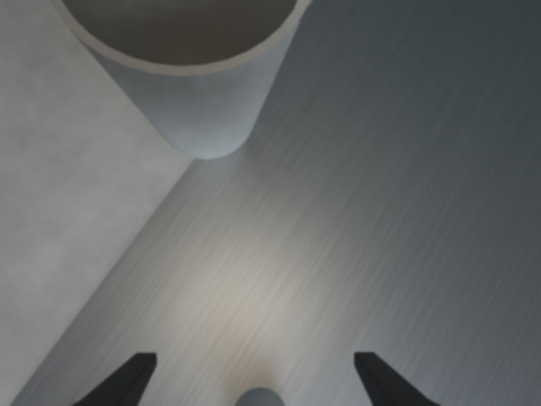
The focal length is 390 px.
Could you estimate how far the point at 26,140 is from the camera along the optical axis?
0.21m

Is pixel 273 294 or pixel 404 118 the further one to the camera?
pixel 404 118

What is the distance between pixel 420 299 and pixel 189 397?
0.437 ft

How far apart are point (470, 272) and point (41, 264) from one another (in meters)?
0.23

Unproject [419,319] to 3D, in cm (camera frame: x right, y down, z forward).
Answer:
(8.2, 6.4, 21.5)

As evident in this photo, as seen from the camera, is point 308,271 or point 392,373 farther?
point 308,271

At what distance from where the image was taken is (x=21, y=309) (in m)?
0.20

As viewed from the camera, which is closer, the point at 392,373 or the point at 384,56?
the point at 392,373

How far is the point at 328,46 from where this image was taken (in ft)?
0.80

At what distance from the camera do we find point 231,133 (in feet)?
0.60

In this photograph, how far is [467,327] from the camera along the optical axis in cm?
21.6

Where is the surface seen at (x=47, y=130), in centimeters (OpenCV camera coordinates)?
(-12.4, -4.1, 21.6)

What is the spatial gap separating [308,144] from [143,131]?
95 mm

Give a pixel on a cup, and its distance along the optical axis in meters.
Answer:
(189, 36), 0.202 meters

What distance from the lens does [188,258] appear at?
0.21 m

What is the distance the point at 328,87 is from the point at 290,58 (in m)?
0.03

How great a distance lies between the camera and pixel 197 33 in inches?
7.92

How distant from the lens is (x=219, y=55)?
217 millimetres
